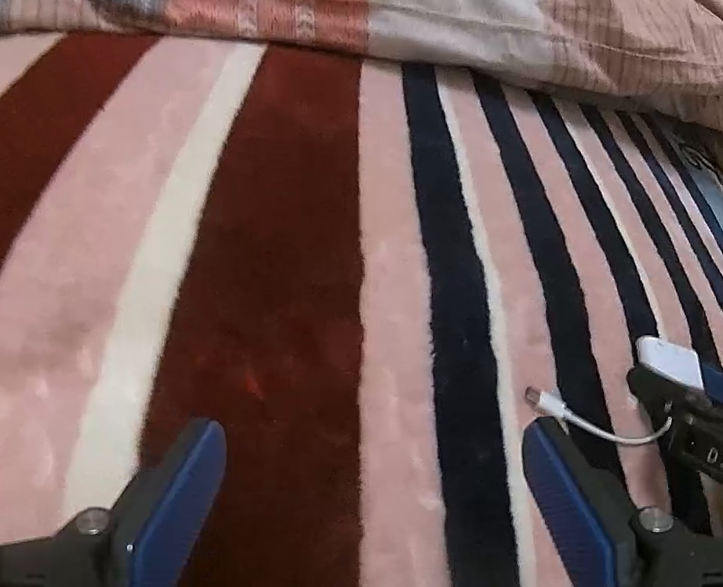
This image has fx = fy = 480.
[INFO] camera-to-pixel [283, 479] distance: 15.1 centimeters
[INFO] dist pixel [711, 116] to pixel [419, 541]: 60.3 centimeters
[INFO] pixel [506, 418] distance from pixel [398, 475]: 5.9 centimeters
